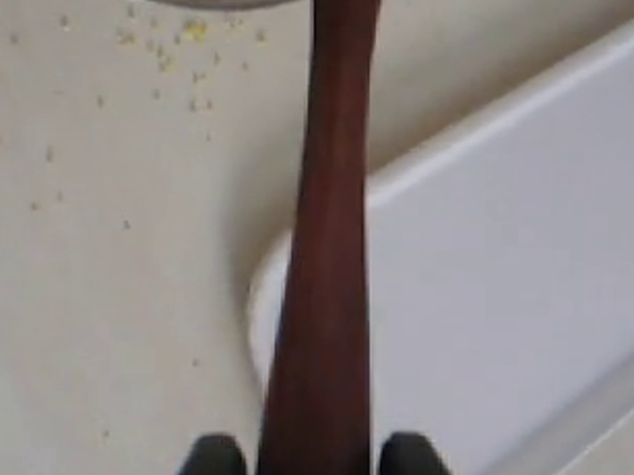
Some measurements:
d_depth(point (608, 358), point (21, 25)): 22.5 centimetres
how much farther point (490, 197) is than point (362, 424): 25.8 centimetres
Euclidean point (131, 333)–point (490, 197): 14.4 centimetres
point (257, 162) depth from viewpoint: 29.3 centimetres
nearest to cam (point (131, 333)|point (87, 67)): Point (87, 67)
Euclidean distance point (87, 67) to point (21, 25): 2.0 centimetres
distance from point (608, 358) to point (362, 424): 37.7 centimetres
